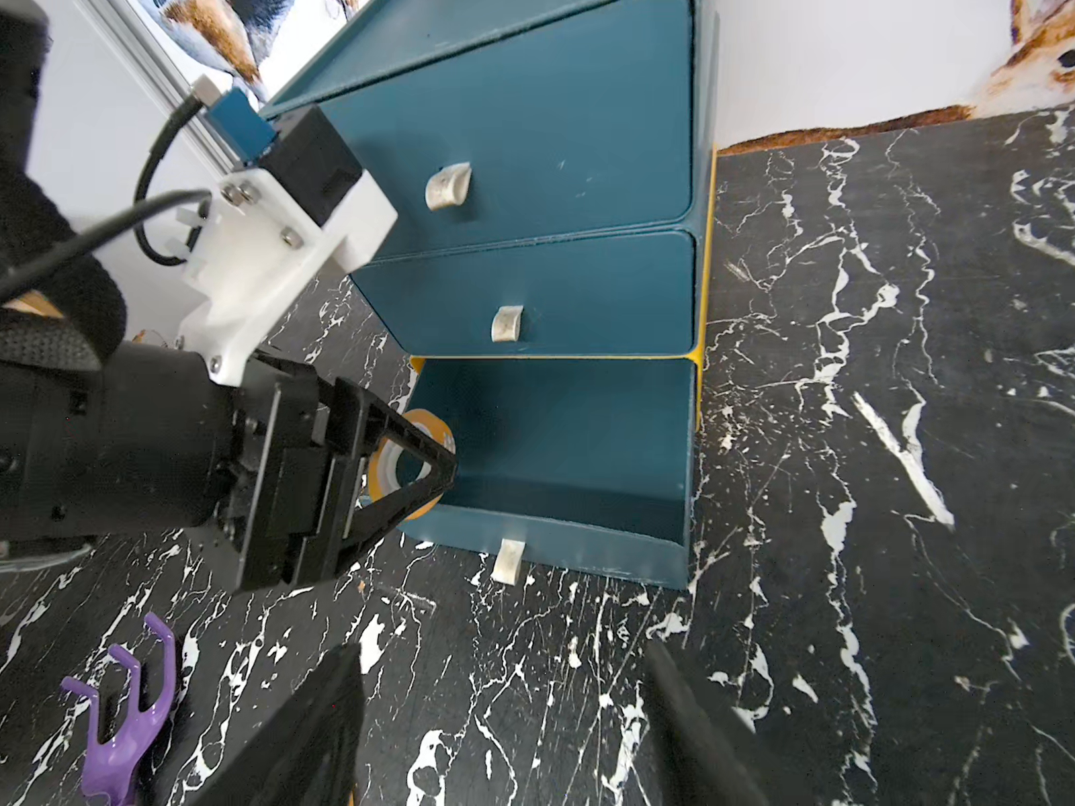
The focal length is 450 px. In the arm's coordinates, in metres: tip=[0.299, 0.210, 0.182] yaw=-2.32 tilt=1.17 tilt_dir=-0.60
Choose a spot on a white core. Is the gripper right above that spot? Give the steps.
White core: at (388, 465)
Where the gripper would land: (625, 744)
Error right in the image ≈ -0.082 m
Error up in the image ≈ 0.097 m
Image right, in the arm's axes = (cos(yaw), sin(yaw)) = (cos(-2.32), sin(-2.32)) = (-0.681, -0.732)
Image up, in the arm's axes = (-sin(yaw), cos(yaw)) = (0.732, -0.681)
Move = error right * image right + error up * image up = -0.082 * (-0.681, -0.732) + 0.097 * (0.732, -0.681) = (0.127, -0.006) m
Goal = tip + move = (0.299, 0.210) + (0.127, -0.006) = (0.426, 0.204) m
Length of the move = sqrt(0.127^2 + (-0.006)^2) = 0.127 m
Lined up (within 0.02 m)? 0.127 >= 0.02, so no
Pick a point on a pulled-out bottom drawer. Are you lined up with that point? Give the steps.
Pulled-out bottom drawer: at (564, 434)
Where the gripper would land: (625, 744)
Error right in the image ≈ -0.015 m
Error up in the image ≈ 0.170 m
Image right, in the arm's axes = (cos(yaw), sin(yaw)) = (cos(-2.32), sin(-2.32)) = (-0.681, -0.732)
Image up, in the arm's axes = (-sin(yaw), cos(yaw)) = (0.732, -0.681)
Move = error right * image right + error up * image up = -0.015 * (-0.681, -0.732) + 0.170 * (0.732, -0.681) = (0.135, -0.105) m
Goal = tip + move = (0.299, 0.210) + (0.135, -0.105) = (0.434, 0.105) m
Length of the move = sqrt(0.135^2 + (-0.105)^2) = 0.171 m
Lined up (within 0.02 m)? 0.171 >= 0.02, so no
